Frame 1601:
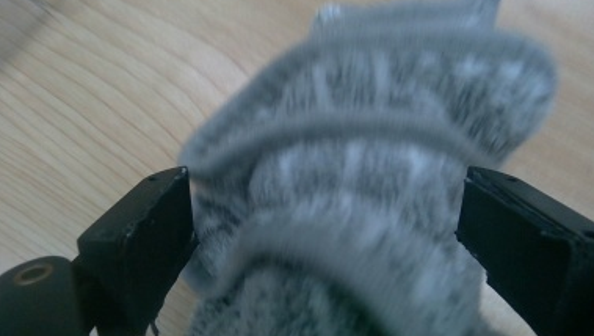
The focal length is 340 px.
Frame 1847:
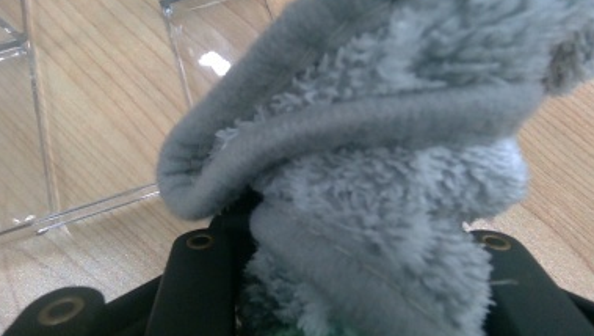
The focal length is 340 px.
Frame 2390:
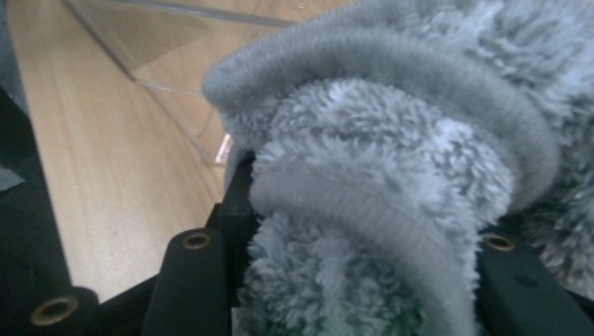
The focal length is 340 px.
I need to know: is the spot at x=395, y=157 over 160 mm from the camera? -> No
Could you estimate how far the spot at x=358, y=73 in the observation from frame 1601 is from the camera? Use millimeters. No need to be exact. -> The z-distance from the camera to the spot at x=358, y=73 in the observation from frame 1601 is 139 mm.
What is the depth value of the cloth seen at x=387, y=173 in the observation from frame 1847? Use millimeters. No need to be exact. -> The camera depth at the cloth seen at x=387, y=173 in the observation from frame 1847 is 62 mm.
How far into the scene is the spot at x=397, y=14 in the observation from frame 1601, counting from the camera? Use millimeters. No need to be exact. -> Looking through the camera, the spot at x=397, y=14 in the observation from frame 1601 is about 148 mm away.
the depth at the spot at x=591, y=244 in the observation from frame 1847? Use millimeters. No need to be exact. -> The spot at x=591, y=244 in the observation from frame 1847 sits 116 mm from the camera.
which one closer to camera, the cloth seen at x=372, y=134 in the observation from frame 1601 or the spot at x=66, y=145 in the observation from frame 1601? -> Weighing the cloth seen at x=372, y=134 in the observation from frame 1601 against the spot at x=66, y=145 in the observation from frame 1601 for camera distance, the nearer is the cloth seen at x=372, y=134 in the observation from frame 1601.
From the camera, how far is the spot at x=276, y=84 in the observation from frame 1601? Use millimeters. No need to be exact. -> The distance from the camera to the spot at x=276, y=84 in the observation from frame 1601 is 143 mm.
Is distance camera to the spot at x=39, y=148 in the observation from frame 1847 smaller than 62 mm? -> No
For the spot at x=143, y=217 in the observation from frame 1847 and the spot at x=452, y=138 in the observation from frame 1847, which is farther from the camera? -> From the camera's viewpoint, the farther of the spot at x=143, y=217 in the observation from frame 1847 and the spot at x=452, y=138 in the observation from frame 1847 is the spot at x=143, y=217 in the observation from frame 1847.
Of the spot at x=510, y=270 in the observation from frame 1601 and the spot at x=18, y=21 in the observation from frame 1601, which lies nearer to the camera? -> In the comparison between the spot at x=510, y=270 in the observation from frame 1601 and the spot at x=18, y=21 in the observation from frame 1601, the closer to the camera is the spot at x=510, y=270 in the observation from frame 1601.
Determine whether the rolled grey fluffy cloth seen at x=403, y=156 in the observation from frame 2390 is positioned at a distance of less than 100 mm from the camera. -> Yes
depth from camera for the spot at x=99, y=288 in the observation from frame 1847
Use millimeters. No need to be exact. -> From the lens, the spot at x=99, y=288 in the observation from frame 1847 is about 114 mm away.
